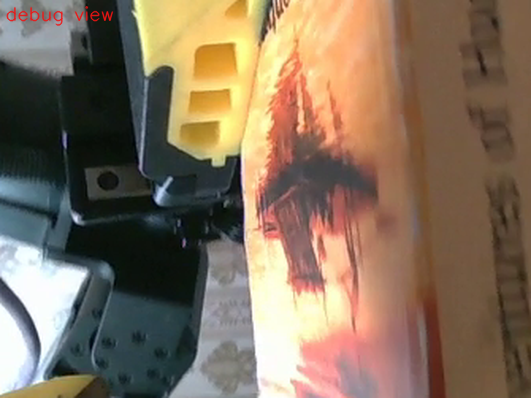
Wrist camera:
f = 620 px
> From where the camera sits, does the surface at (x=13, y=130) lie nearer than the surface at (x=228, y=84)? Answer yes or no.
No
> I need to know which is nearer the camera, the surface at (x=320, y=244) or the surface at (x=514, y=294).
surface at (x=514, y=294)
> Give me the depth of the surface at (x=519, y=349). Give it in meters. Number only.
0.060
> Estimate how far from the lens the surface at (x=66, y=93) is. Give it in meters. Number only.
0.187
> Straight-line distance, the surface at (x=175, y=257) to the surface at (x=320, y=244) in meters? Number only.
0.202
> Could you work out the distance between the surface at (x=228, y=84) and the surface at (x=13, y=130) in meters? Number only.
0.141
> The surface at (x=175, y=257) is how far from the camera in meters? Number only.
0.296
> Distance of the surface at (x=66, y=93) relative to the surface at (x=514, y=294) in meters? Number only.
0.156
